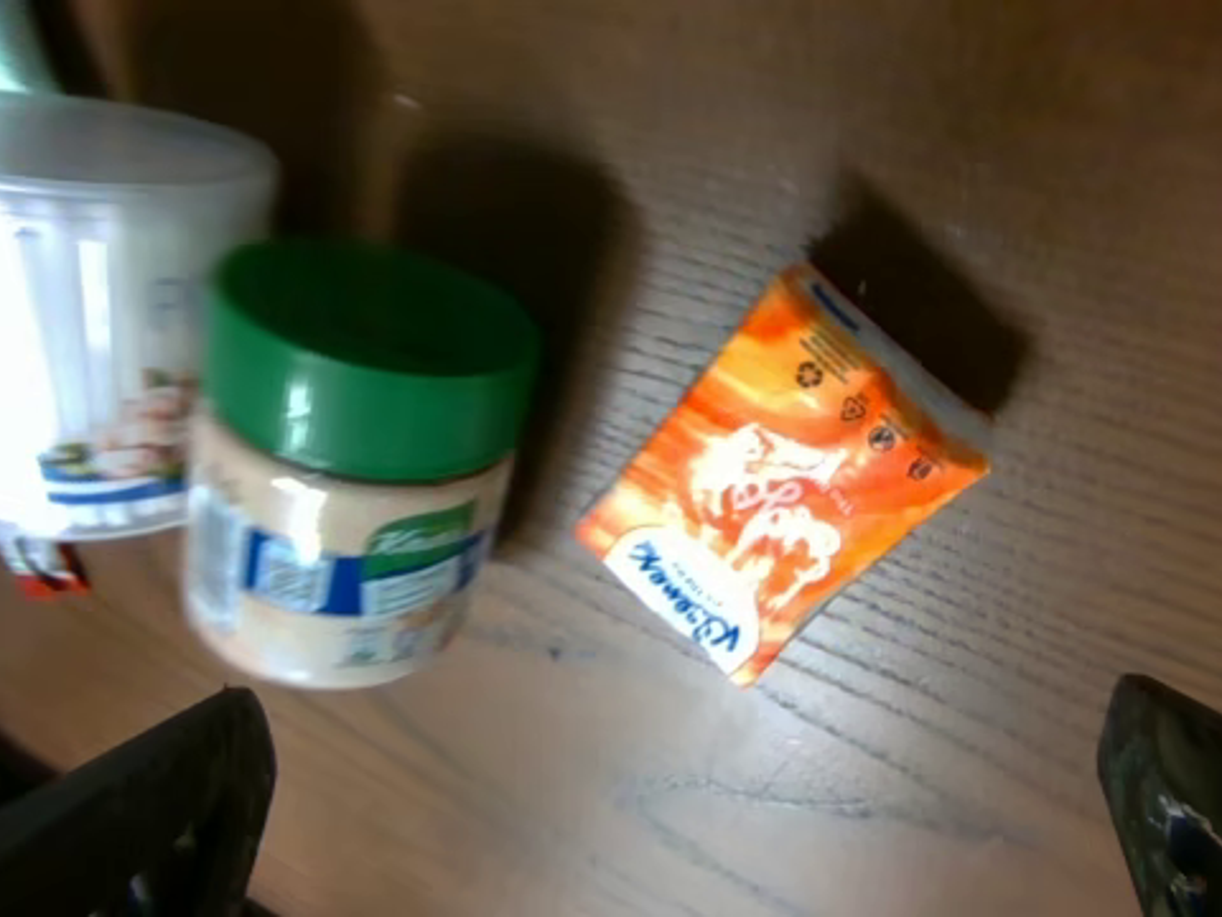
<question>Quick check: width of the green-lidded jar? A rough figure will do.</question>
<answer>About 6 centimeters</answer>
<question>What's the orange pouch's width? A rough figure will do.</question>
<answer>About 5 centimeters</answer>
<question>Compute the real length of the green-lidded jar. A rough figure will do.</question>
<answer>About 10 centimeters</answer>
<question>Longest visible extent of the orange pouch? A rough figure will do.</question>
<answer>About 7 centimeters</answer>
<question>Judging from the image, how far is the orange pouch at <805, 459> from the green-lidded jar at <375, 352>? A rough figure will do.</question>
<answer>About 8 centimeters</answer>
